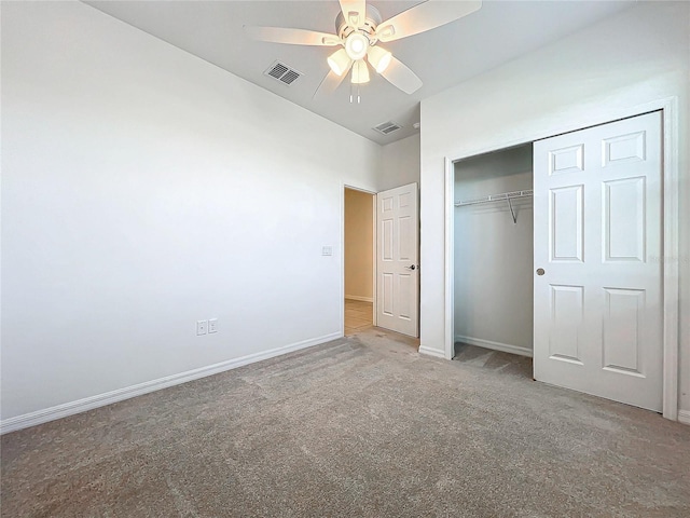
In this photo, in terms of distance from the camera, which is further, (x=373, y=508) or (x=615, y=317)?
(x=615, y=317)

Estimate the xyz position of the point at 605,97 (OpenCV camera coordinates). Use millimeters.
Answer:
(1945, -1204, 2033)

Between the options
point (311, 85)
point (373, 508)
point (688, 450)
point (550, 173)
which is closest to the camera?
point (373, 508)

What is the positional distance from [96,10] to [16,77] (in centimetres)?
75

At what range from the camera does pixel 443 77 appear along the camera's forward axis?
2.66m

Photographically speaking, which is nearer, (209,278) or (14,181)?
(14,181)

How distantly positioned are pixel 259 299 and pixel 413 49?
2.70m

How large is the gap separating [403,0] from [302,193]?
193 cm

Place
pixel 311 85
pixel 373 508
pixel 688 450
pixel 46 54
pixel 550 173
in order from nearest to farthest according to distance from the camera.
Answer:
pixel 373 508 < pixel 688 450 < pixel 46 54 < pixel 550 173 < pixel 311 85

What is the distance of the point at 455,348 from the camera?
3.29 meters

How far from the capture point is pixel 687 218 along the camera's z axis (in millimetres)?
1753

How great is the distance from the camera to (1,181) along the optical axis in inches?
65.0

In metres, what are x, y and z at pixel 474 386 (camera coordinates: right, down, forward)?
(1.08, 1.06, 2.27)

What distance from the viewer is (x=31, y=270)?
1.74 meters

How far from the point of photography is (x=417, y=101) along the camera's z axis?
3.08 m

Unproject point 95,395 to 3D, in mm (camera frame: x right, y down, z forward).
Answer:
(-1790, 978, 1952)

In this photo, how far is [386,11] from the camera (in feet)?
6.39

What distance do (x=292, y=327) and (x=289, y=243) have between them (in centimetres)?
97

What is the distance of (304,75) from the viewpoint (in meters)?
2.65

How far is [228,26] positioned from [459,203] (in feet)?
9.63

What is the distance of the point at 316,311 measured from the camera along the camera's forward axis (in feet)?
11.1

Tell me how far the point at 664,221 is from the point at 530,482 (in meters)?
1.88

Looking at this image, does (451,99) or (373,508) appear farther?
(451,99)
